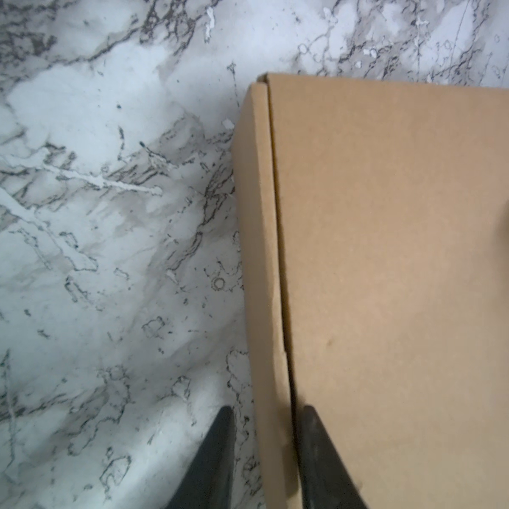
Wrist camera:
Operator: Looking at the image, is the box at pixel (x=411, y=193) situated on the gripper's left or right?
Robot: right
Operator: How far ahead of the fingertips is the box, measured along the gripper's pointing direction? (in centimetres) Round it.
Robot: 5 centimeters
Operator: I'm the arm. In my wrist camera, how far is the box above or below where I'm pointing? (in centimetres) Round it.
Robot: up 6 centimeters
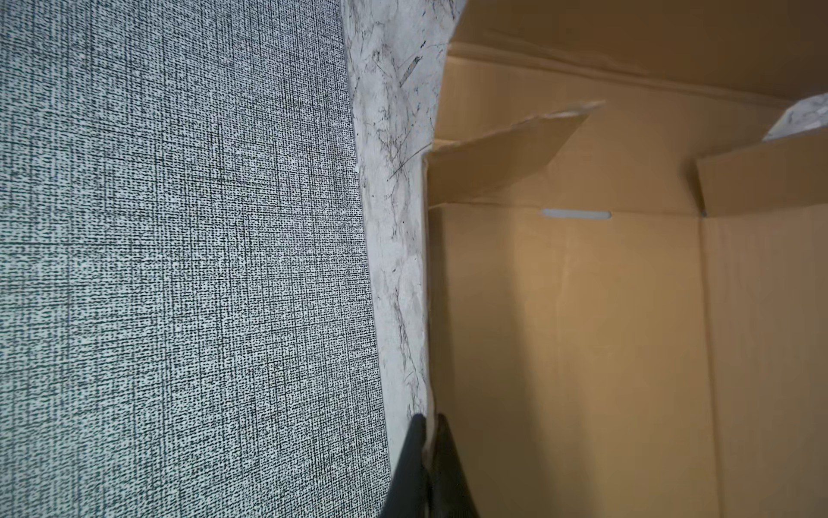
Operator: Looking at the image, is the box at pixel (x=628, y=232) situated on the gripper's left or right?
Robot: right
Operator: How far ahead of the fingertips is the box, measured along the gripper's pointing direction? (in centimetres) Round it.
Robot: 9 centimeters
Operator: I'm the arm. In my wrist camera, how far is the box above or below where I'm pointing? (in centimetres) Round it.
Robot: up 3 centimeters
